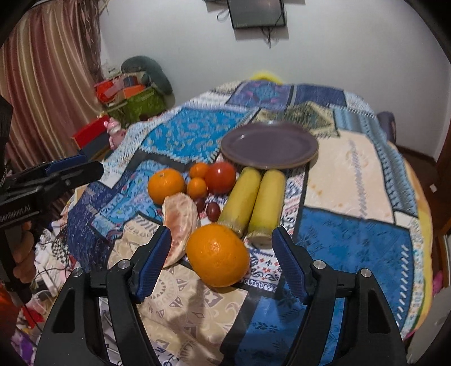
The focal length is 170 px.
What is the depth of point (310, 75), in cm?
101.1
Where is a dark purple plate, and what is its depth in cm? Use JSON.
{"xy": [274, 144], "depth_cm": 33.4}
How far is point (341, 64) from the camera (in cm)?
82.2
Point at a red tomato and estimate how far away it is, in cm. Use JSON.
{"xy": [221, 174], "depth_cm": 25.6}
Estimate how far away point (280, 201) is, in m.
0.215
